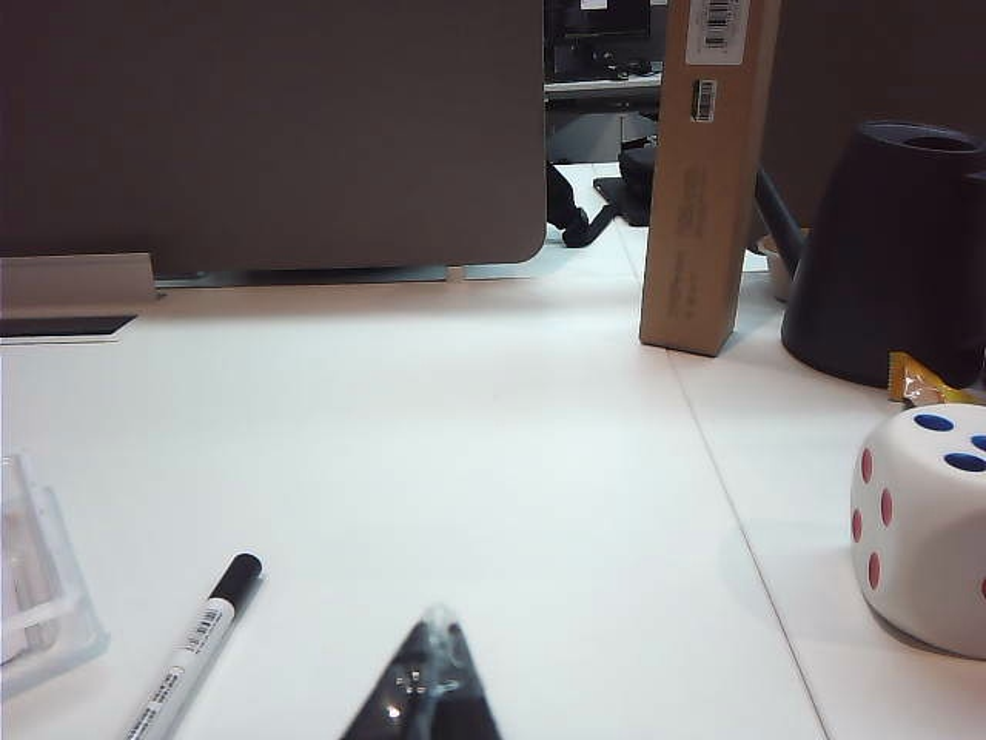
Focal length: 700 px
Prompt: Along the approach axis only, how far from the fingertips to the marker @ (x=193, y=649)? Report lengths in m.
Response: 0.135 meters from the fingertips.

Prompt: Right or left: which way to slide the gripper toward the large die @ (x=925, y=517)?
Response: Going by the photo, right.

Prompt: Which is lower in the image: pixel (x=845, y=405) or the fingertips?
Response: The fingertips are lower in the image.

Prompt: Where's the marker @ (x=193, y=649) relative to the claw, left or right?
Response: It's left for the marker @ (x=193, y=649).

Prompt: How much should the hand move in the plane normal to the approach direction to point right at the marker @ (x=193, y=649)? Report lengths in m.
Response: In the tool frame, pointing the fingers straight at the marker @ (x=193, y=649) calls for a shift of 0.130 meters to the left and 0.187 meters down.

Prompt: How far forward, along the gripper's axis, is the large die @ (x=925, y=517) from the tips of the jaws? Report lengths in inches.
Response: 6.0 inches from the fingertips.

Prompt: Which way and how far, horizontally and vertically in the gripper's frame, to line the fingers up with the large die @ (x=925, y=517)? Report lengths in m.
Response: Move the gripper 0.176 meters to the right and 0.118 meters down.

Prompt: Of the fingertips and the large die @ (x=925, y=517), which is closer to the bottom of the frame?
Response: The fingertips are closer to the bottom edge than the large die @ (x=925, y=517).

